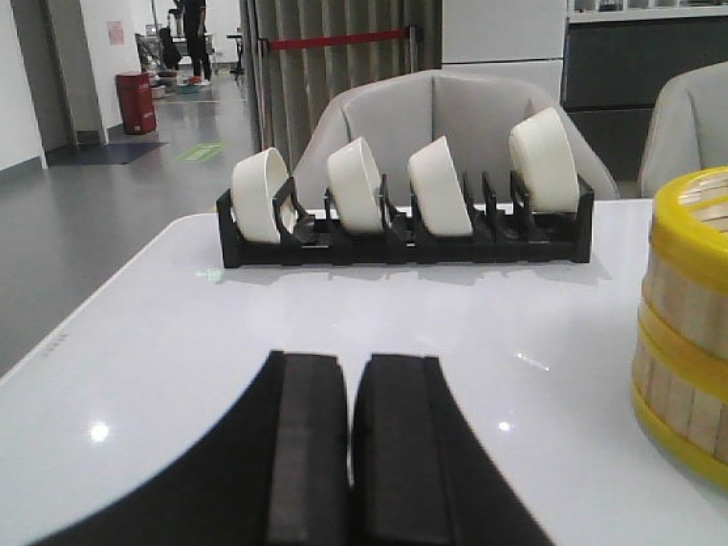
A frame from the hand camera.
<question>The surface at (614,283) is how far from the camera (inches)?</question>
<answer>It's roughly 25.2 inches from the lens.</answer>
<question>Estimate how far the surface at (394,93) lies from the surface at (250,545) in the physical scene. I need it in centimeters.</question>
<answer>About 102.1 centimeters, straight-line.</answer>
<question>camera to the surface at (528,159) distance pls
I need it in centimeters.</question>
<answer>About 67.5 centimeters.</answer>
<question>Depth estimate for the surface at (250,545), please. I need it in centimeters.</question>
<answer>Approximately 6.8 centimeters.</answer>
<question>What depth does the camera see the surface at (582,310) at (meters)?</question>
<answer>0.590 meters or so.</answer>
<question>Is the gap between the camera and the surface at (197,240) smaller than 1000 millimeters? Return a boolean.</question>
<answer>True</answer>
